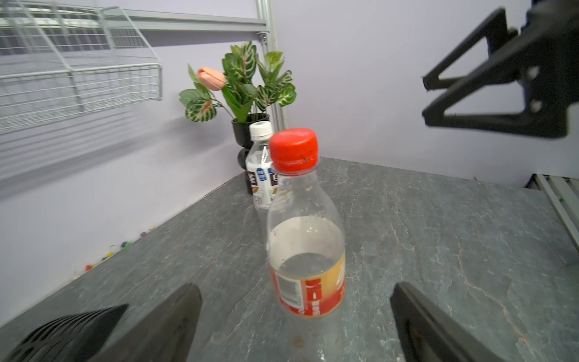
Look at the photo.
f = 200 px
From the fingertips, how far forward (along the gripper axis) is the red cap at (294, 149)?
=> 46mm
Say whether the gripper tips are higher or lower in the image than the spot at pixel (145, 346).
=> higher
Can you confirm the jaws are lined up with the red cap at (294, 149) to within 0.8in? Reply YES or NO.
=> NO
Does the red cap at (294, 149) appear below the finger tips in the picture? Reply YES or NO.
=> NO
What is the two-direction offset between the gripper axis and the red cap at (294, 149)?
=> 1mm to the right / 50mm up
